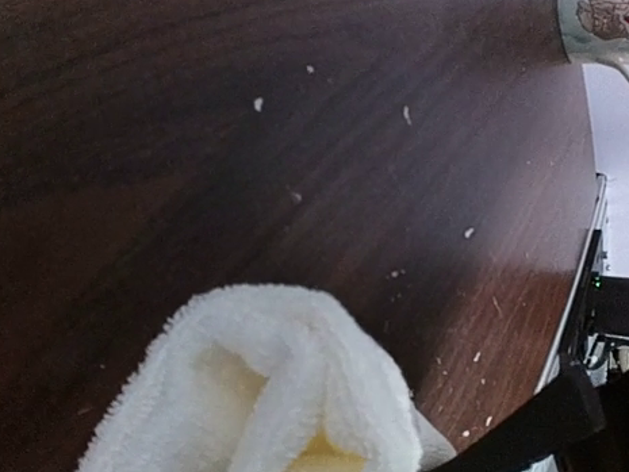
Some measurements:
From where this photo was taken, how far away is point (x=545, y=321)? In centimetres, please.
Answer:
Its depth is about 31.5 cm.
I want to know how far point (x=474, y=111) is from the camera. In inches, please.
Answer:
Depth: 7.8 in.
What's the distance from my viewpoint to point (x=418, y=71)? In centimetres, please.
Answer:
Roughly 15.9 cm from the viewpoint.
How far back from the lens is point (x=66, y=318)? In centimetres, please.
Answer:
It's 7.5 cm away.
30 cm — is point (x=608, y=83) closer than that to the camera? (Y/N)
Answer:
N
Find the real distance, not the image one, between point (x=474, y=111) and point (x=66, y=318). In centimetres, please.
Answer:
Estimated: 18.5 cm.
